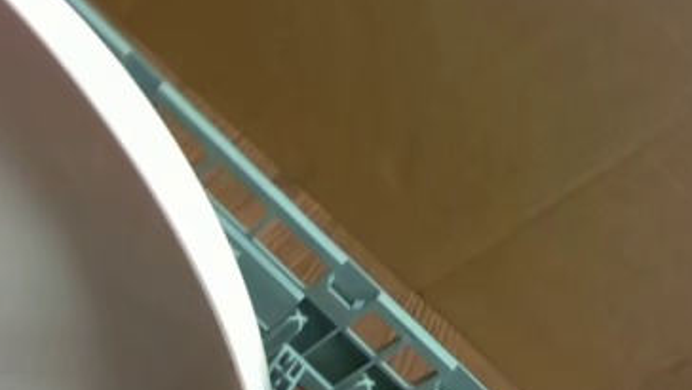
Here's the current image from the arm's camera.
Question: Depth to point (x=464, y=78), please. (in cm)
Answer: 47.6 cm

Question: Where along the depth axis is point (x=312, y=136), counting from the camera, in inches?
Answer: 21.3 in

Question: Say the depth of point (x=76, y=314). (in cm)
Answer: 11.0 cm

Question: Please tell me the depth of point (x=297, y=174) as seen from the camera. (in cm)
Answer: 56.5 cm

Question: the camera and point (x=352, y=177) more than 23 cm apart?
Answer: yes

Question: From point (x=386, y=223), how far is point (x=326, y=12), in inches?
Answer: 7.5 in

